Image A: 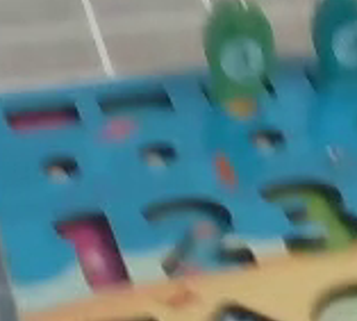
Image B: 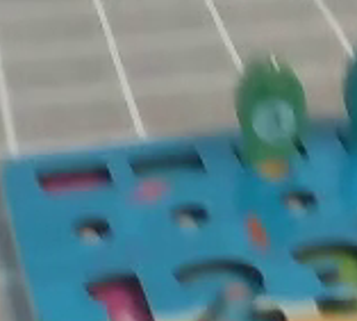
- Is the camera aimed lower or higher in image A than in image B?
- Lower
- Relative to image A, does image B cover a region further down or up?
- Up
